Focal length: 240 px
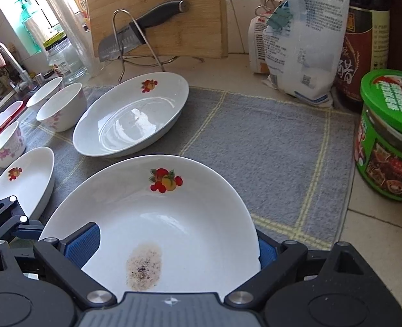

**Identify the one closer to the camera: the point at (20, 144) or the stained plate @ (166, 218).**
The stained plate @ (166, 218)

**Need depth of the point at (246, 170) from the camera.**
0.232 m

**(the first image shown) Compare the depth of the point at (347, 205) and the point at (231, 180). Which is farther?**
The point at (231, 180)

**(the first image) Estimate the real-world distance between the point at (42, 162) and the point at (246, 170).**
0.304 m

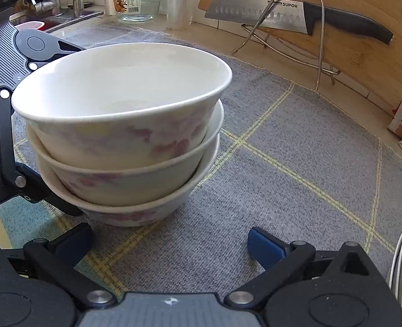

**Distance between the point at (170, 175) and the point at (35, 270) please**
0.068 m

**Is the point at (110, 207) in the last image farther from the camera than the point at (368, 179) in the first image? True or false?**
False

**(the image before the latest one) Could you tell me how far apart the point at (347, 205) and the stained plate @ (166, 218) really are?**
0.154 m

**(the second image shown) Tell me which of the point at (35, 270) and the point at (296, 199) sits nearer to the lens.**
The point at (35, 270)

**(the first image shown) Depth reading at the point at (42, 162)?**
0.318 m

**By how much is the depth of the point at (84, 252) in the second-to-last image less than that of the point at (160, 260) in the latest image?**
0.031 m

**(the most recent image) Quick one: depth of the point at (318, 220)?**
0.169 m

